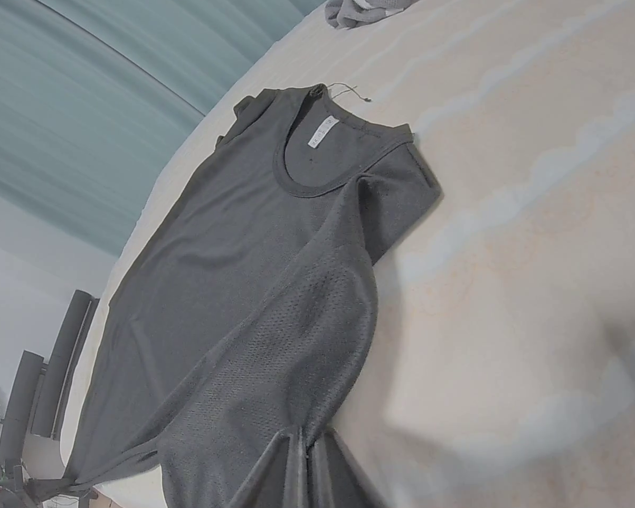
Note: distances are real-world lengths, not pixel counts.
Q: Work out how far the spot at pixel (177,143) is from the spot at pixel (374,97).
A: 176.9 centimetres
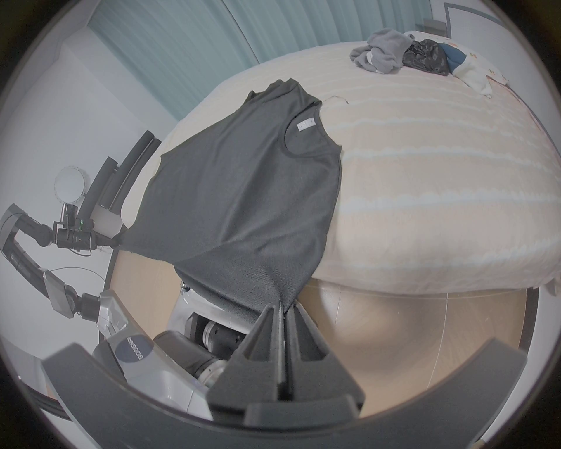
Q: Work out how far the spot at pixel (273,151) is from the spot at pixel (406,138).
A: 20.5 centimetres
